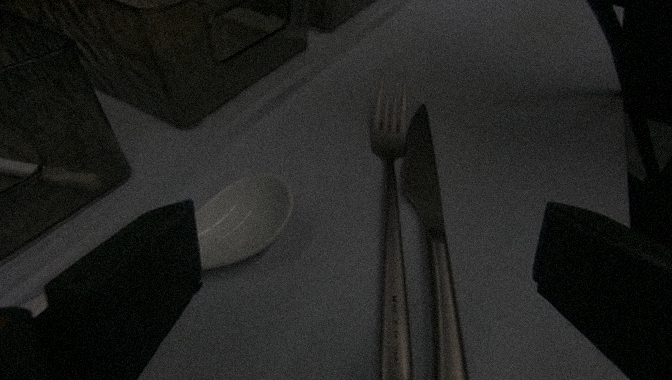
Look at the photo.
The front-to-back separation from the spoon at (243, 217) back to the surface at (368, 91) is 0.090m.
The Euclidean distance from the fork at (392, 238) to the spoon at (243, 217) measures 0.079m.
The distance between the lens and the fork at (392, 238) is 0.178m.
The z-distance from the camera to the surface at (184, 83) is 0.207m.
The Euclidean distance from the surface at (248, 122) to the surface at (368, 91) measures 0.099m.
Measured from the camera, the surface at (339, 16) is 0.339m away.
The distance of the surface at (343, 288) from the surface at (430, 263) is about 0.044m.
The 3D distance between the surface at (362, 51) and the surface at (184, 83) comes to 0.171m.
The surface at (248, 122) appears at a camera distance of 0.238m.
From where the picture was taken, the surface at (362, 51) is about 0.316m away.
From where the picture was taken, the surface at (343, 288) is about 0.161m away.
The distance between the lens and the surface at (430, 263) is 0.168m.
